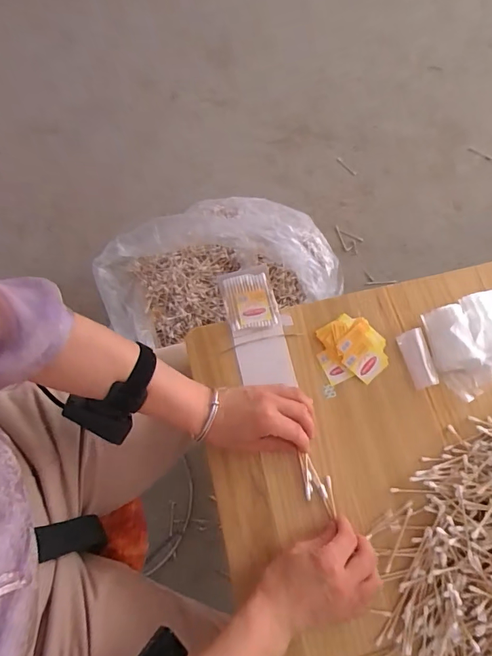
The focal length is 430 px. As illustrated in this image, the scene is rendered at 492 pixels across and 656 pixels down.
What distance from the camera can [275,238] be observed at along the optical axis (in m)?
0.86

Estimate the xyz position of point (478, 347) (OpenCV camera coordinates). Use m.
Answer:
(0.254, 0.021, 0.464)

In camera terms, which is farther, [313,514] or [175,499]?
[175,499]

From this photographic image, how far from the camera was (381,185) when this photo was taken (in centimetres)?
114.0

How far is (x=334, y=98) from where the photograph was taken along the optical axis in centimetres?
120.1

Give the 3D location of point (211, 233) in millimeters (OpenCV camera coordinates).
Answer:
(-72, -199, 894)

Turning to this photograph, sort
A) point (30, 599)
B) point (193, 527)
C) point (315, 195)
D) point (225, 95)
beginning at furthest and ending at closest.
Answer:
point (225, 95)
point (315, 195)
point (193, 527)
point (30, 599)

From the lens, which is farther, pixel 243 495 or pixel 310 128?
pixel 310 128

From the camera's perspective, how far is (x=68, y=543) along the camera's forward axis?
1.350 ft

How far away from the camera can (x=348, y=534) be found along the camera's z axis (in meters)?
0.40

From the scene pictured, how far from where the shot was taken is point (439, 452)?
0.46m

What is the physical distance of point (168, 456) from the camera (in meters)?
0.54

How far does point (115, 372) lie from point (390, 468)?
306 millimetres

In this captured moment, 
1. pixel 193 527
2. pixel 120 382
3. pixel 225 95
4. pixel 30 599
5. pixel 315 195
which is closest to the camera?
pixel 30 599

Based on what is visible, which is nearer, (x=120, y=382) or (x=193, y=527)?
(x=120, y=382)

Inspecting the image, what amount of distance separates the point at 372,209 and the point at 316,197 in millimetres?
149

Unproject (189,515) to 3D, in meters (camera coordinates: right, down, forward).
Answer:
(-0.115, 0.380, 0.862)

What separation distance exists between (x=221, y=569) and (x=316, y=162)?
101.4cm

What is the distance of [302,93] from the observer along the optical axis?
1245 mm

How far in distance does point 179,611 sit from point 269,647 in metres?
0.17

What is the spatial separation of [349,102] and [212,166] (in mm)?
429

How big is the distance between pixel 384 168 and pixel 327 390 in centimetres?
88.1

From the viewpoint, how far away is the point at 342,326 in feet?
1.66
